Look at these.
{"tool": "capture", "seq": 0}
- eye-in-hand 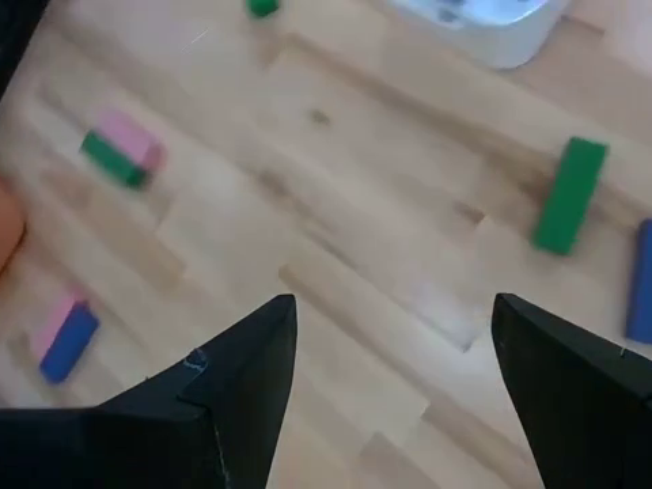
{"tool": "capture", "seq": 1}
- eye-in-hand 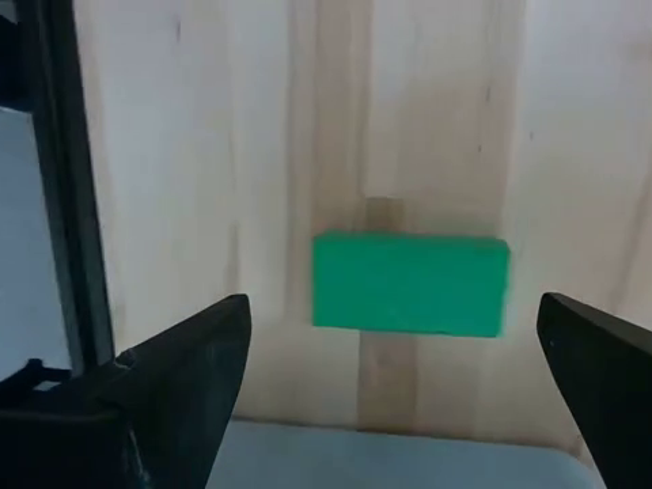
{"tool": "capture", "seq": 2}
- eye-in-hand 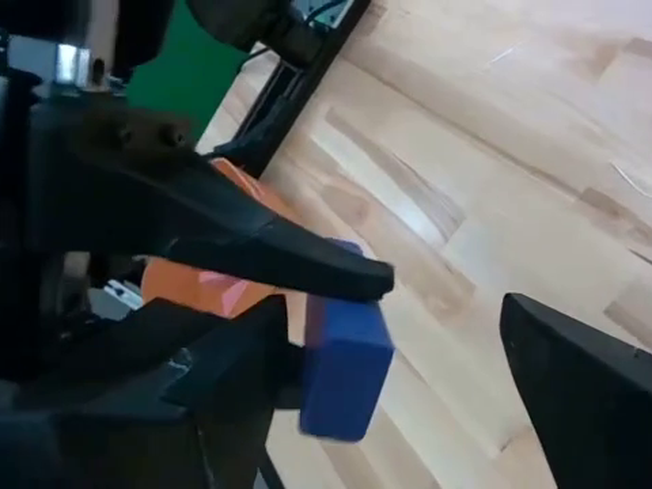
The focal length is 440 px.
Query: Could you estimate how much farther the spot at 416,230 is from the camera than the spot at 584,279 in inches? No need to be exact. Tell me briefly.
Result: I'd say 4 inches.
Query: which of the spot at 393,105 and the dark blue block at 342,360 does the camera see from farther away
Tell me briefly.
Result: Looks like the spot at 393,105.
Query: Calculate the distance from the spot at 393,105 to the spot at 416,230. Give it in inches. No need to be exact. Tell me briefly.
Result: 6 inches
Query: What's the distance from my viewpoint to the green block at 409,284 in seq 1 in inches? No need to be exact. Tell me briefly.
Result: Depth: 5 inches.
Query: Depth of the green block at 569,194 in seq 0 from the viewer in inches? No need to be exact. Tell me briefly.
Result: About 11 inches.
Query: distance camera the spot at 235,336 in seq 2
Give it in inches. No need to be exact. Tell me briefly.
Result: I'd say 3 inches.
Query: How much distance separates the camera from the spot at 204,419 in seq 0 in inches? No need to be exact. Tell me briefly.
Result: Its depth is about 2 inches.
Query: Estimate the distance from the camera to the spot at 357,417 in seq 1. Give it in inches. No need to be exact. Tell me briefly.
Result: Close to 7 inches.
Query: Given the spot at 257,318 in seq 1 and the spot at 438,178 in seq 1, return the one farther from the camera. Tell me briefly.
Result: That's the spot at 257,318 in seq 1.
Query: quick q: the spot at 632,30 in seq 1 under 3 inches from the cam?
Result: no
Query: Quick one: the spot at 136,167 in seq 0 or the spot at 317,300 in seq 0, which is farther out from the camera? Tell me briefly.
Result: The spot at 136,167 in seq 0 is more distant.
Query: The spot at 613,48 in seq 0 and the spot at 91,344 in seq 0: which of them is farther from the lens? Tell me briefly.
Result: Probably the spot at 91,344 in seq 0.
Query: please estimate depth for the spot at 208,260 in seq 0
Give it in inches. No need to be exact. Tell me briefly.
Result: It's roughly 16 inches from the lens.
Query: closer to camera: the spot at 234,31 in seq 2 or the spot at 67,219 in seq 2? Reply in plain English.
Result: The spot at 67,219 in seq 2, by the look of it.
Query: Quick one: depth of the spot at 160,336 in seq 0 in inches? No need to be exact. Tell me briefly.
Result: About 16 inches from the camera.
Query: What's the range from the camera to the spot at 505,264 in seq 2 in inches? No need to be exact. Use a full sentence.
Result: The camera is 13 inches from the spot at 505,264 in seq 2.
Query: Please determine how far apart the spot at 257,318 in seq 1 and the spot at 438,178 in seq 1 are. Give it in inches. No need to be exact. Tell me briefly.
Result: I get 3 inches.
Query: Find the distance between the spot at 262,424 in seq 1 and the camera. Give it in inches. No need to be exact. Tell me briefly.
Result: 7 inches or so.
